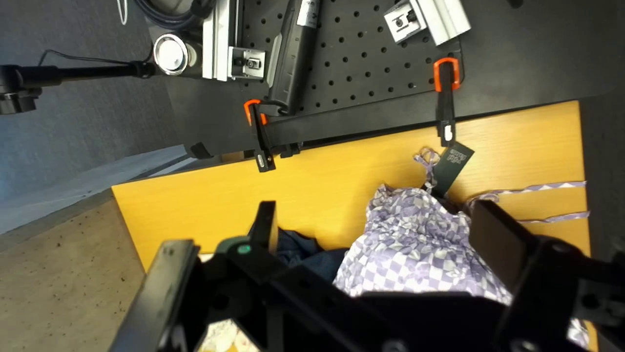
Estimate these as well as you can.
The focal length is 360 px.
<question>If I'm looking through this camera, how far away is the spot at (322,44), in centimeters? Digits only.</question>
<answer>48.3</answer>
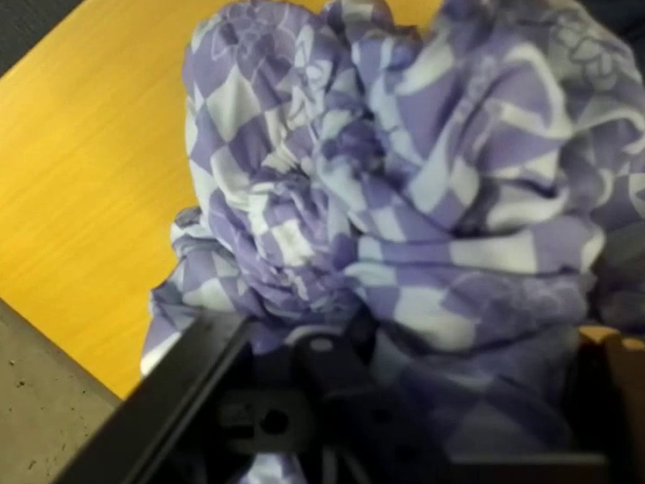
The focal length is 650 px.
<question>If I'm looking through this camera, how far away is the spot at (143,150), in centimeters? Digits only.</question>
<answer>37.5</answer>
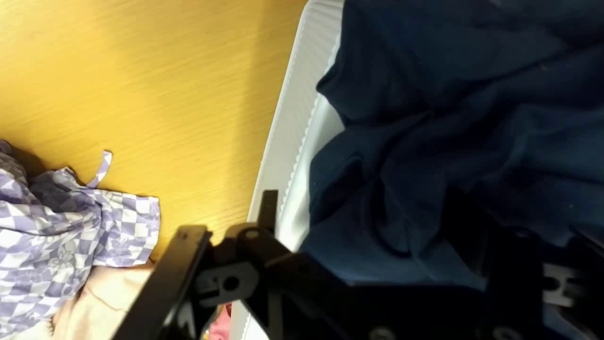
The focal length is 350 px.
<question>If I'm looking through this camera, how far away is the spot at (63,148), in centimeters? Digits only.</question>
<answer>35.5</answer>
